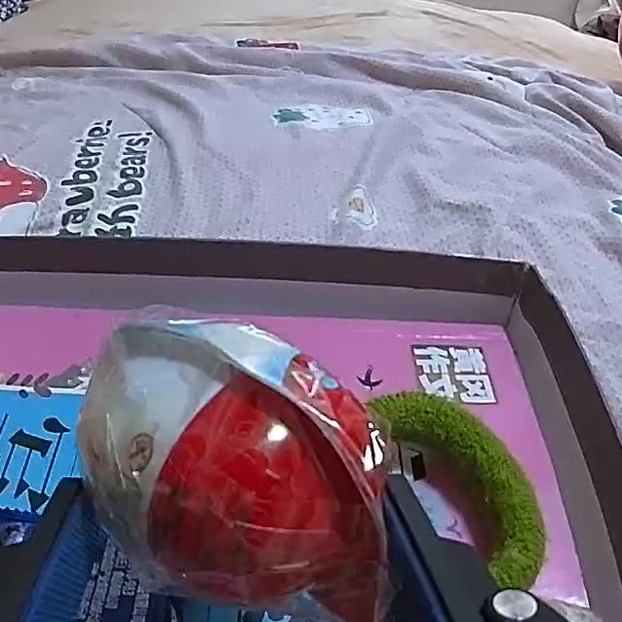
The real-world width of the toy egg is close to 0.05 meters.
